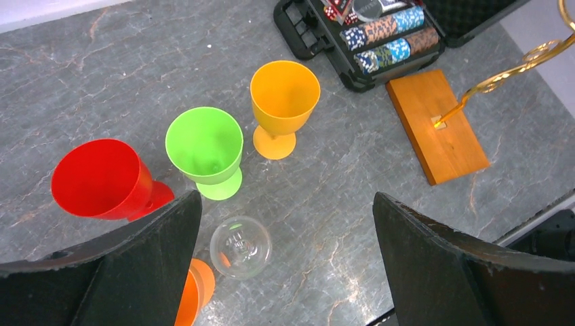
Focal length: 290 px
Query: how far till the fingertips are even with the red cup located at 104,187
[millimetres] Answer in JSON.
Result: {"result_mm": 130}
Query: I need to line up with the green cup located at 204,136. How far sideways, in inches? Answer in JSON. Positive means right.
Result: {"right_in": -4.4}
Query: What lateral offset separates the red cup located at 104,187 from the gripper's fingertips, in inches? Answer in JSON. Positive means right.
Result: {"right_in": -9.1}
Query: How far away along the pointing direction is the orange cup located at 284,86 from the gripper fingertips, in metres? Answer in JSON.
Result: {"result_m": 0.261}
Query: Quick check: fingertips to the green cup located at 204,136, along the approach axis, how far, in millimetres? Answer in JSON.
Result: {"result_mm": 192}
